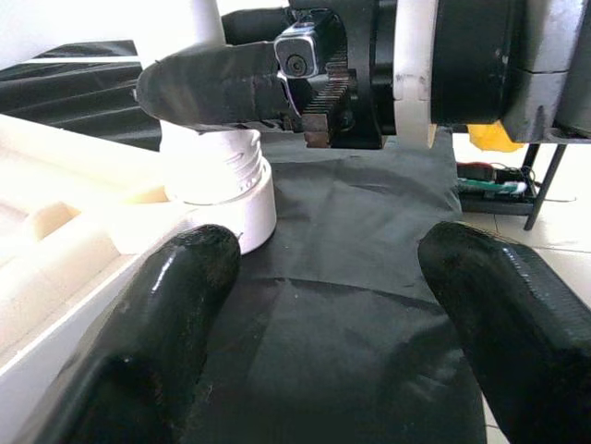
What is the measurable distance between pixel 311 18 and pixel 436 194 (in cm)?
10.6

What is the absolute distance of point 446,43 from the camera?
0.273ft

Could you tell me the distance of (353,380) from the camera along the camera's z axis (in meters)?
0.109

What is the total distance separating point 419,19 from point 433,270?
0.058m

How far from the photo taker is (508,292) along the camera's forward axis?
0.215ft

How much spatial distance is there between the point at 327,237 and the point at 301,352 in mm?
54

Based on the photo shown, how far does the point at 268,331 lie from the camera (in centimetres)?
12.5

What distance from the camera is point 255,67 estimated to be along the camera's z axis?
0.310 feet

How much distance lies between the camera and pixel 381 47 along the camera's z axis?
0.088 meters

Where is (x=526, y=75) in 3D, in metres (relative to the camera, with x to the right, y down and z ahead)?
(0.050, -0.032, 0.080)

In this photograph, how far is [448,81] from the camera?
0.087 metres

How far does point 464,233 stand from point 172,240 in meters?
0.066

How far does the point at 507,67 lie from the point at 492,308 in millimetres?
52

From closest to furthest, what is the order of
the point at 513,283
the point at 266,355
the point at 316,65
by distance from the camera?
the point at 513,283
the point at 316,65
the point at 266,355

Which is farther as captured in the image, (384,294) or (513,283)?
(384,294)

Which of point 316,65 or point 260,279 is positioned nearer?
point 316,65

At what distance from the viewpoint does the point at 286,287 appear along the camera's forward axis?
0.459 ft

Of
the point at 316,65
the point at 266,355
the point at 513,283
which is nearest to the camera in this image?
the point at 513,283

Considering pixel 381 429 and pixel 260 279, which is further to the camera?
pixel 260 279

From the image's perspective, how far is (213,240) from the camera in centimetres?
9.0

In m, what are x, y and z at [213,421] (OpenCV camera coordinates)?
(-0.022, 0.053, 0.101)

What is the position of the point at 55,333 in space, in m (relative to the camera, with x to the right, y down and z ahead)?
(-0.063, 0.029, 0.099)

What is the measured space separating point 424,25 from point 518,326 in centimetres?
6.5
